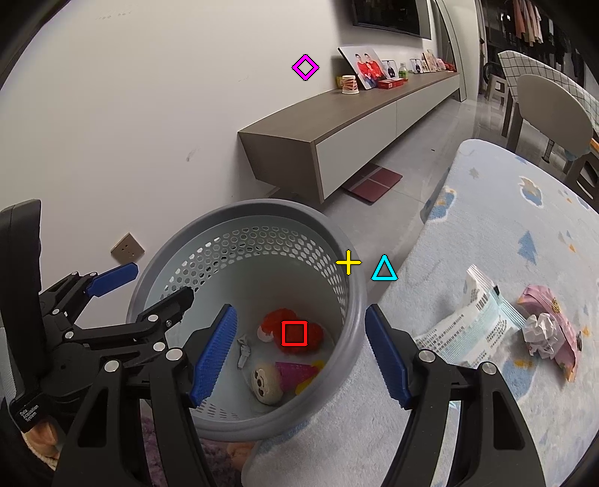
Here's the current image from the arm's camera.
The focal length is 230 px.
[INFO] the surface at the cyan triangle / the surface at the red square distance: 0.451 m
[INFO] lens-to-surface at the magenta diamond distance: 0.698 m
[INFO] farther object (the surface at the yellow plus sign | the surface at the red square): the surface at the red square
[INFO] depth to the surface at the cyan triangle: 0.716 m
